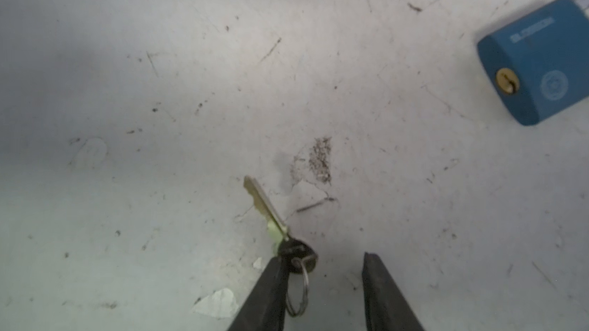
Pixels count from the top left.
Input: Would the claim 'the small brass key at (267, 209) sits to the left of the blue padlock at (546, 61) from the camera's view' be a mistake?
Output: No.
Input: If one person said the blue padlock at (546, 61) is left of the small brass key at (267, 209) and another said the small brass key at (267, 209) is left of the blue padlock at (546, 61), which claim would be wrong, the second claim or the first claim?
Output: The first claim.
